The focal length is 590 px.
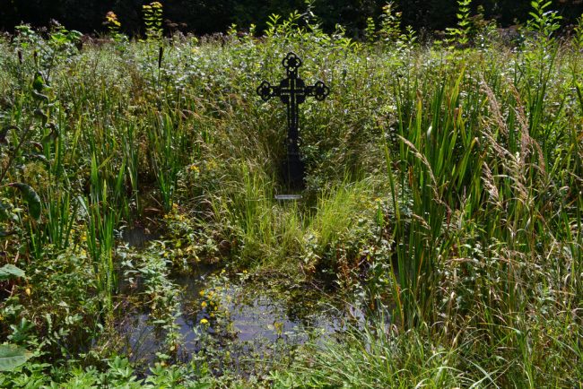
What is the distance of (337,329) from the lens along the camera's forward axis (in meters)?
3.28

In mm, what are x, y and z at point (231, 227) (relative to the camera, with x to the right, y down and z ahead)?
(-426, 234, 4188)

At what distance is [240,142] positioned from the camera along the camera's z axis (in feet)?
16.6

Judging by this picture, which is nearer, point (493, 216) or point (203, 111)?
point (493, 216)

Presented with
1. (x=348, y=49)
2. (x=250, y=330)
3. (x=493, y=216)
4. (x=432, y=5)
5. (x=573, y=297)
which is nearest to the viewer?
(x=573, y=297)

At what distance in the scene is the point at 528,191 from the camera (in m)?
2.19

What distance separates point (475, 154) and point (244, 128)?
2850mm

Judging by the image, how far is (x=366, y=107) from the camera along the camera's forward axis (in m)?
5.56

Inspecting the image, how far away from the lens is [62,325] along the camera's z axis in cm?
296

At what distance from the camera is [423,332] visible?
2.55 m

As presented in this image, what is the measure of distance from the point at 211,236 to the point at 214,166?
701 millimetres

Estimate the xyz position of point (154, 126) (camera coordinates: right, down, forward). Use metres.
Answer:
(-1.15, -0.57, 4.91)

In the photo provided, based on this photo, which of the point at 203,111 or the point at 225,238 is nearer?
the point at 225,238

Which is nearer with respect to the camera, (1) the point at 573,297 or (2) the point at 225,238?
(1) the point at 573,297

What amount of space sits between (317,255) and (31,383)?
6.50 feet

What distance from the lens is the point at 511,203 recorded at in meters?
2.56

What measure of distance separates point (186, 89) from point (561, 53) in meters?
4.29

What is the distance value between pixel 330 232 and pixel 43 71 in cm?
286

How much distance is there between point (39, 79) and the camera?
255 cm

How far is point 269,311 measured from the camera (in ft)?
11.5

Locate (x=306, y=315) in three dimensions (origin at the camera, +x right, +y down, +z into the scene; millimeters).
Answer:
(87, 715, 3447)

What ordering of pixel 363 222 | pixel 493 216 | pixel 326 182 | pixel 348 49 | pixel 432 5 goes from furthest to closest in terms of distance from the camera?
pixel 432 5 > pixel 348 49 > pixel 326 182 > pixel 363 222 > pixel 493 216

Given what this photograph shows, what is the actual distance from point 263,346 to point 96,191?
56.6 inches
